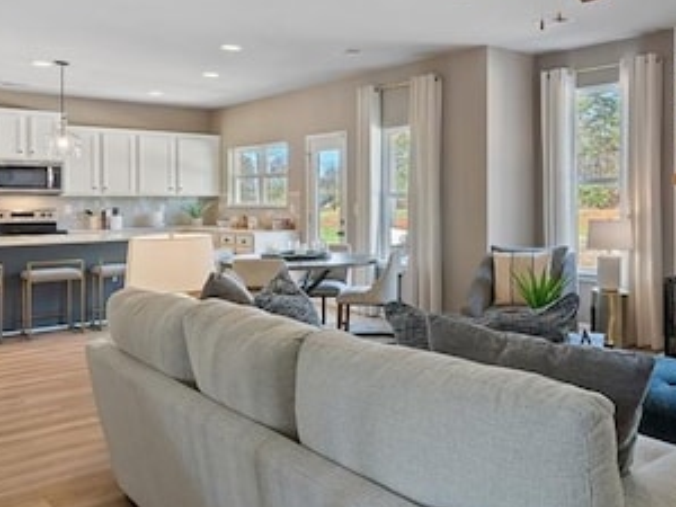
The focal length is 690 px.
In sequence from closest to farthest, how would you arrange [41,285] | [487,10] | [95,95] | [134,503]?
1. [134,503]
2. [487,10]
3. [41,285]
4. [95,95]

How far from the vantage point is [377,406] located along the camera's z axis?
1.63 meters

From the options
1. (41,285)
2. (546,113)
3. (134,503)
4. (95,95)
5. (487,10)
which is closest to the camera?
(134,503)

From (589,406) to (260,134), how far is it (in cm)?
884

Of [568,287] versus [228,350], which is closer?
[228,350]

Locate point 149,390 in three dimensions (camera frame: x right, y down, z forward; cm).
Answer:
(-63, 47, 267)

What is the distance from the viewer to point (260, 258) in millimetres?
6133

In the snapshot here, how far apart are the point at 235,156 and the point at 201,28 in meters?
4.65

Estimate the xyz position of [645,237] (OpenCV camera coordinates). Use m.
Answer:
(2.52, -0.12, 5.30)

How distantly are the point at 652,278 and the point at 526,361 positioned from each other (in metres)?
4.09

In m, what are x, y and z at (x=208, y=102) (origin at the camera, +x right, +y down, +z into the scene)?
(-1.74, -2.16, 10.22)

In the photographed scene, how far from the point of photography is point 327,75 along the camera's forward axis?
777cm

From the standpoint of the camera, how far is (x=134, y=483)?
10.1 feet

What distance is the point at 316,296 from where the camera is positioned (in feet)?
21.7

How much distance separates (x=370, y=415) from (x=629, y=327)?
4.56 meters

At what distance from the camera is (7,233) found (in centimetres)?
959

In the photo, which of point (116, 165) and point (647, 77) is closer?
point (647, 77)

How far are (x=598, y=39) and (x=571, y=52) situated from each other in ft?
1.49

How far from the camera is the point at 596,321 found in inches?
229

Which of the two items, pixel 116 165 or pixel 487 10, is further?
pixel 116 165

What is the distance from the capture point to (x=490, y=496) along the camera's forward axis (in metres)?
1.38

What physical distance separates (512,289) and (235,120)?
6.16 meters

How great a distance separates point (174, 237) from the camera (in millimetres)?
3980
